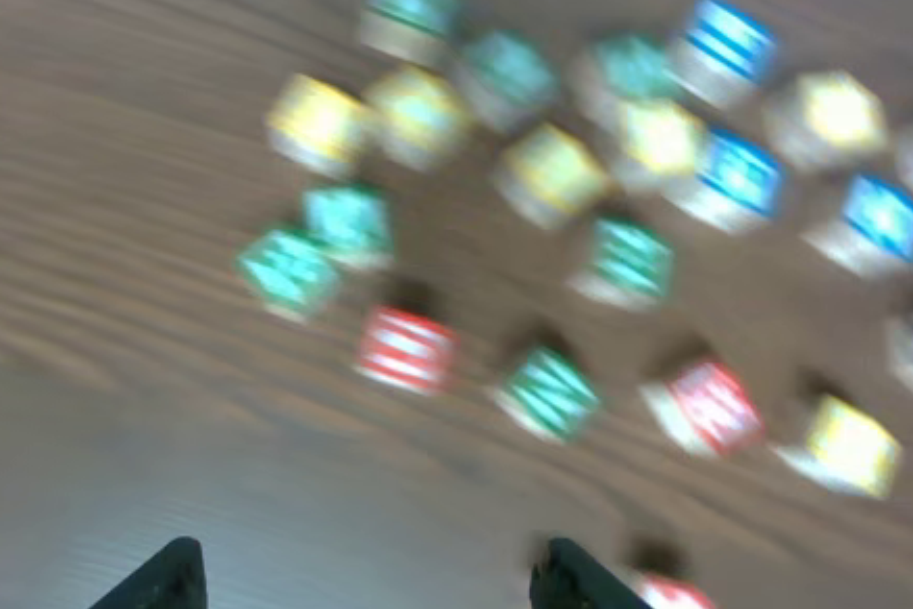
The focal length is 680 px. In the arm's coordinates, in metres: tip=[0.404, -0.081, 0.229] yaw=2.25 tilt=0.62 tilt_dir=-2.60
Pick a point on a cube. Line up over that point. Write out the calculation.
Cube: at (553, 180)
Where the gripper would land: (317, 483)
Error right in the image ~ 0.110 m
Error up in the image ~ 0.145 m
Image right, in the arm's axes = (cos(yaw), sin(yaw)) = (cos(2.25), sin(2.25)) = (-0.628, 0.778)
Image up, in the arm's axes = (-sin(yaw), cos(yaw)) = (-0.778, -0.628)
Move = error right * image right + error up * image up = 0.110 * (-0.628, 0.778) + 0.145 * (-0.778, -0.628) = (-0.182, -0.005) m
New position = tip + move = (0.404, -0.081) + (-0.182, -0.005) = (0.222, -0.086) m
Distance to move = sqrt((-0.182)**2 + (-0.005)**2) = 0.182 m
Lined up before moving (within 0.02 m)? 0.182 >= 0.02, so no
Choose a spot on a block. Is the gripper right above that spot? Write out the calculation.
Block: at (288, 272)
Where the gripper would land: (317, 483)
Error right in the image ~ -0.016 m
Error up in the image ~ 0.096 m
Image right, in the arm's axes = (cos(yaw), sin(yaw)) = (cos(2.25), sin(2.25)) = (-0.628, 0.778)
Image up, in the arm's axes = (-sin(yaw), cos(yaw)) = (-0.778, -0.628)
Move = error right * image right + error up * image up = -0.016 * (-0.628, 0.778) + 0.096 * (-0.778, -0.628) = (-0.065, -0.073) m
New position = tip + move = (0.404, -0.081) + (-0.065, -0.073) = (0.339, -0.154) m
Distance to move = sqrt((-0.065)**2 + (-0.073)**2) = 0.098 m
Lined up (within 0.02 m)? 0.098 >= 0.02, so no
